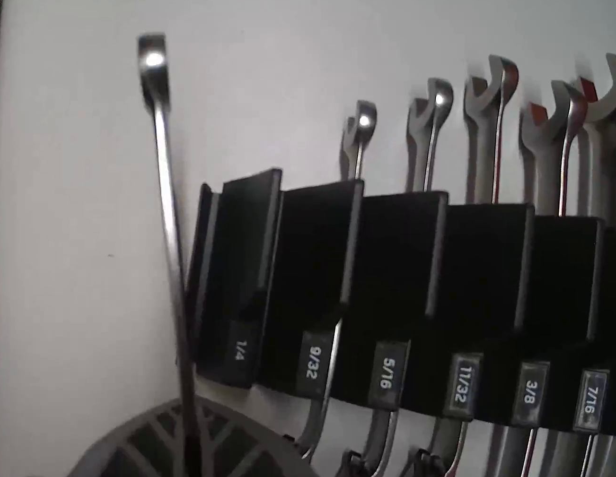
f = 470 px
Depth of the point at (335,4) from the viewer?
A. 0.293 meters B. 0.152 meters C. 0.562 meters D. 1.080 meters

B. 0.152 meters

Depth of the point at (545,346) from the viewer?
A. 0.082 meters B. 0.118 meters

B. 0.118 meters

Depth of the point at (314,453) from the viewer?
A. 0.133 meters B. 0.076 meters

A. 0.133 meters

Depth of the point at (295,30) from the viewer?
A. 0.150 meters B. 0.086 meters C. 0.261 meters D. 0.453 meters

A. 0.150 meters

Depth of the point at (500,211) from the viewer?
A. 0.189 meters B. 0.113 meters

B. 0.113 meters

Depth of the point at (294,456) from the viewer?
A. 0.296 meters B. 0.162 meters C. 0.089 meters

C. 0.089 meters

